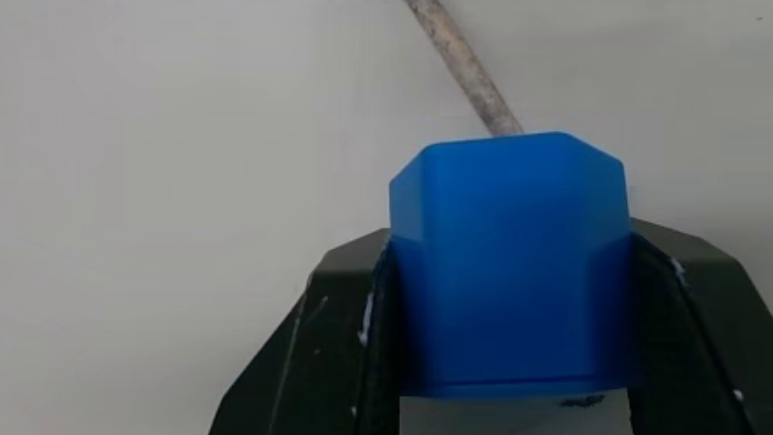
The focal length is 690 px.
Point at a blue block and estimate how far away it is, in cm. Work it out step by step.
Pixel: (512, 227)
Opposite edges: (507, 137), (517, 395)
Apparent size = √((517 - 507)² + (395 - 137)²) = 258 px
Real size ≈ 2.9 cm
Distance = focal length · real size / apparent size = 690 · 2.9 / 258 = 7.8 cm
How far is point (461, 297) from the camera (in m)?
0.08
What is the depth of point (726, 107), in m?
0.11
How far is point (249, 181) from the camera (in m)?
0.11
